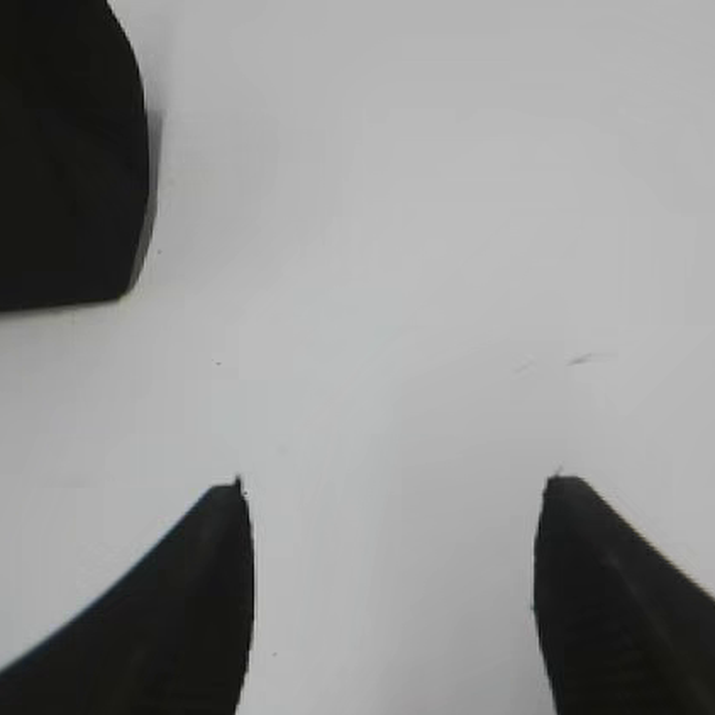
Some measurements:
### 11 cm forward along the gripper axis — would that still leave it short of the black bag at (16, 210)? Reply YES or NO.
YES

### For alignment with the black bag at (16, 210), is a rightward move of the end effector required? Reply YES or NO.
NO

